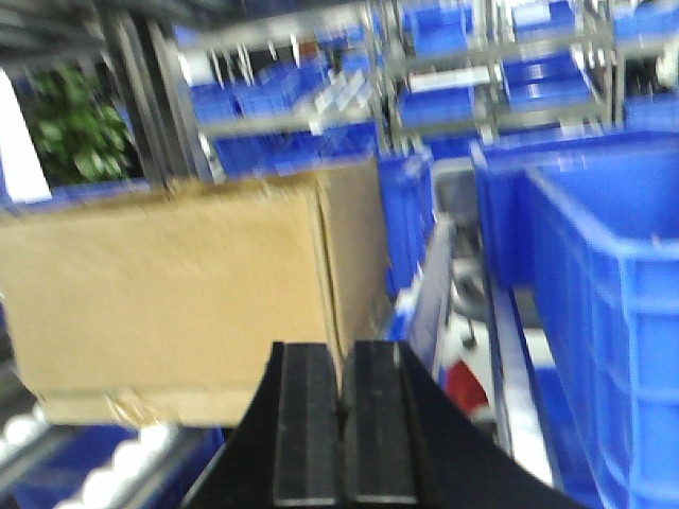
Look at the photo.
Q1. Quick check: how far is the point at 240,255 from the point at 537,244 in centimeters?
A1. 36.3

Q2. Quick check: how far is the point at 203,335 from the point at 422,199 in centimeters?
A2. 42.5

Q3. Quick check: how far is the point at 167,291 from the point at 372,409 in centimeters?
A3. 36.3

Q4. quick q: the point at 240,255 farther from cam than the point at 372,409? Reply YES or NO.
A4. YES

Q5. When you look at this picture and think about how far things are from the camera, which would you say is nearer, the point at 537,244 or the point at 167,291?
A5. point at 167,291

Q6. Is it the case that the point at 447,488 lies farther from the camera than the point at 203,335? Reply YES or NO.
A6. NO

Q7. please estimate depth for the point at 422,199
Use centimeters.
A7. 75.7

